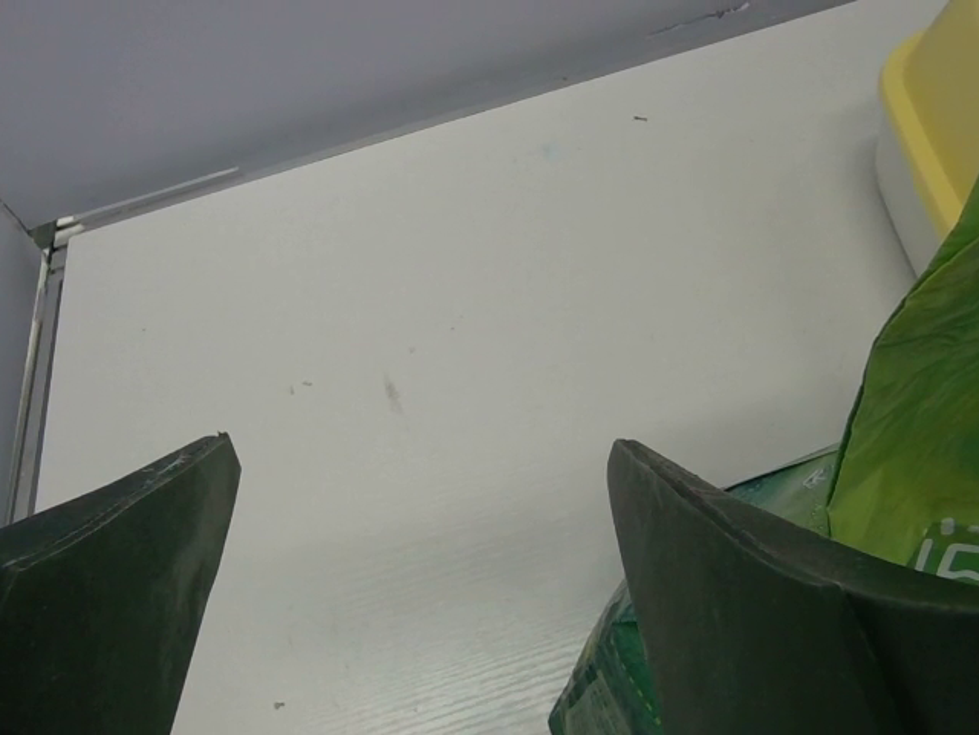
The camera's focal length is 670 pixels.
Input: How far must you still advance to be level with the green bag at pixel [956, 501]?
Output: approximately 0.9 centimeters
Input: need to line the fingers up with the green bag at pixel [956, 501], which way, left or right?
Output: right
